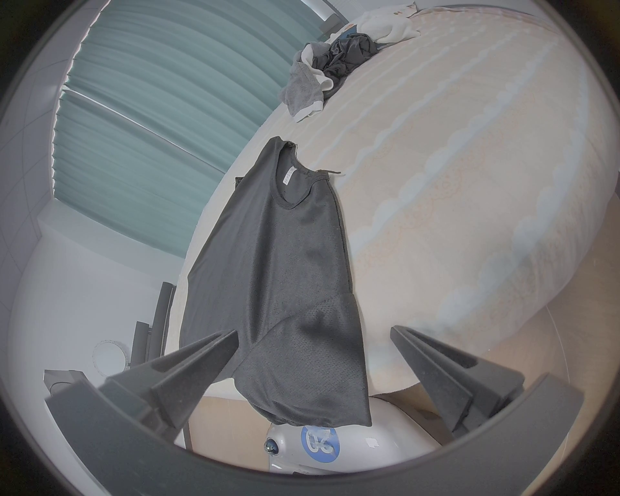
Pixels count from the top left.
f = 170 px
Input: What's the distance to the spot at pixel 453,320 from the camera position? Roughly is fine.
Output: 67 millimeters
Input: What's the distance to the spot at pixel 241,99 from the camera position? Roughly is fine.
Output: 1098 millimeters
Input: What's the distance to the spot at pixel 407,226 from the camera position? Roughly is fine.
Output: 101 millimeters
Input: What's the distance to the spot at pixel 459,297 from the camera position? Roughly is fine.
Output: 69 millimeters
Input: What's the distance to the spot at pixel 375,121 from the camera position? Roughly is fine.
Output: 165 millimeters
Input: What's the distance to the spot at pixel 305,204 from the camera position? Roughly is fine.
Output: 190 millimeters
